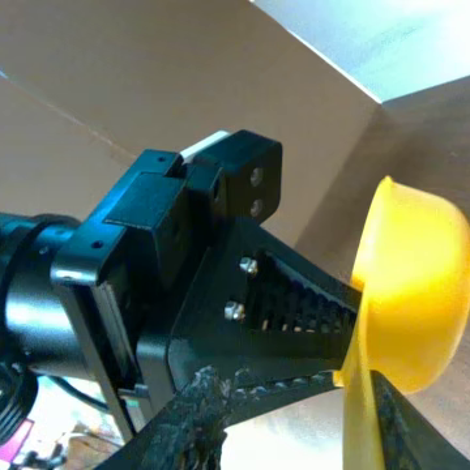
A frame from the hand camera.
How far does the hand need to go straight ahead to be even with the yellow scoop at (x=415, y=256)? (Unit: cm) ~2.9 centimetres
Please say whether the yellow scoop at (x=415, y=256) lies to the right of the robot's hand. yes
